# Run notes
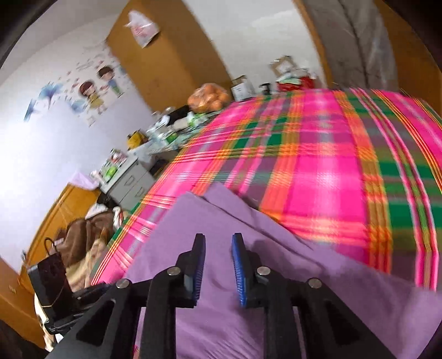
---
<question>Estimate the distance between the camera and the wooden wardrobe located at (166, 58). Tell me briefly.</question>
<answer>It's roughly 40.7 inches from the lens.</answer>
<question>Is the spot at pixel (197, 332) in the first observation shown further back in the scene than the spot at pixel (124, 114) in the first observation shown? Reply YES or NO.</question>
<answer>NO</answer>
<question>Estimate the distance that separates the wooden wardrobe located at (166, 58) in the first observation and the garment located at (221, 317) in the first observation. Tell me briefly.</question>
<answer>That's roughly 63.4 inches.</answer>
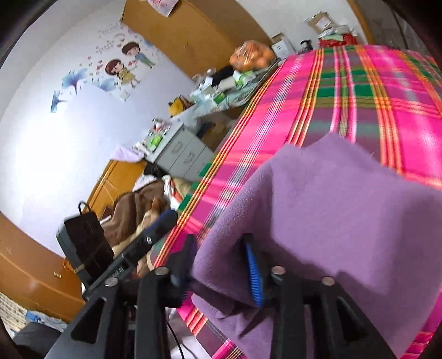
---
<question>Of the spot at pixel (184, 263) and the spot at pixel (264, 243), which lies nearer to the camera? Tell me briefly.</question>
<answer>That's the spot at pixel (184, 263).</answer>
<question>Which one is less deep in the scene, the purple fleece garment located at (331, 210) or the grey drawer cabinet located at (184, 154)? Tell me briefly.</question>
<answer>Looks like the purple fleece garment.</answer>
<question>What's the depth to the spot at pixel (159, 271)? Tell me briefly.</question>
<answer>Around 2.9 inches.</answer>
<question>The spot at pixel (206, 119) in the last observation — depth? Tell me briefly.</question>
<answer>That's 67.3 inches.</answer>
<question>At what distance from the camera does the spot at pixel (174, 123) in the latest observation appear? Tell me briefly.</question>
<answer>Roughly 55.0 inches.</answer>
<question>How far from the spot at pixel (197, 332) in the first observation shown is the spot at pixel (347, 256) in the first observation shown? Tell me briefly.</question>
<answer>Roughly 6.0 inches.</answer>
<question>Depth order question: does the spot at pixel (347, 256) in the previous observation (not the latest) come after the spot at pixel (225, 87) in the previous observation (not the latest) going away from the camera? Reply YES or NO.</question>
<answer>NO</answer>
